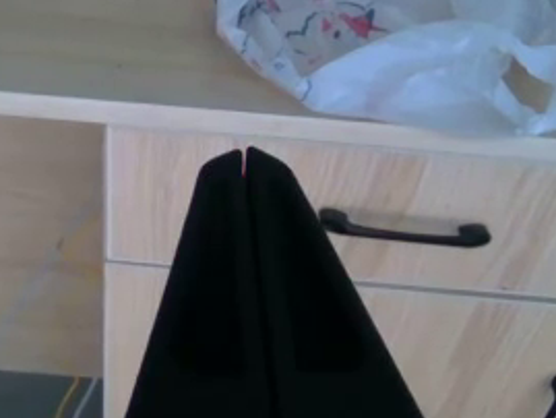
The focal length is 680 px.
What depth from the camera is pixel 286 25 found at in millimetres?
548

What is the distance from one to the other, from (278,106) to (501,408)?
15.71 inches

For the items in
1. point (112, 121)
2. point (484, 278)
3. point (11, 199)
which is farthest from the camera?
point (11, 199)

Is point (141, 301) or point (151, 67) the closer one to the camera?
point (151, 67)

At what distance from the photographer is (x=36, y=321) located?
130.2 cm

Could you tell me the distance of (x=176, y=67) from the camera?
0.496 m

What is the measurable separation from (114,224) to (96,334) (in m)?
0.861

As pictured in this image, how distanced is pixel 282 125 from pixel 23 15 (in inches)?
9.29

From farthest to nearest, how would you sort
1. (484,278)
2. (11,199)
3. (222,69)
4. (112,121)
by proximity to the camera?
(11,199)
(484,278)
(222,69)
(112,121)

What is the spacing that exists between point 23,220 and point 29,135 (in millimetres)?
186

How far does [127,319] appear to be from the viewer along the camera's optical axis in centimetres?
59.9

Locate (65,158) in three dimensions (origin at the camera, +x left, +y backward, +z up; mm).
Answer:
(347, -1058, 81)

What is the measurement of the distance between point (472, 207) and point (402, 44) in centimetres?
14.4

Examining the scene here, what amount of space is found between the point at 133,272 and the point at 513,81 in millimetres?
328

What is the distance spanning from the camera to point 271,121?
0.463 metres

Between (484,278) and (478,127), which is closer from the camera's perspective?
(478,127)

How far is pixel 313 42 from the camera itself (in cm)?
53.3

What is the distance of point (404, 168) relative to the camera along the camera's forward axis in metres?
0.506

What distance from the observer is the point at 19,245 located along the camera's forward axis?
117.3cm

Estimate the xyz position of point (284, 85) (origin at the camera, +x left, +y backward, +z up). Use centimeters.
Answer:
(-0.3, -45.9, 8.3)

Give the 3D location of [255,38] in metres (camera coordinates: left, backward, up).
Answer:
(0.017, -0.484, 0.123)

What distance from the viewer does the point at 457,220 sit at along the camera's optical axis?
0.536 m
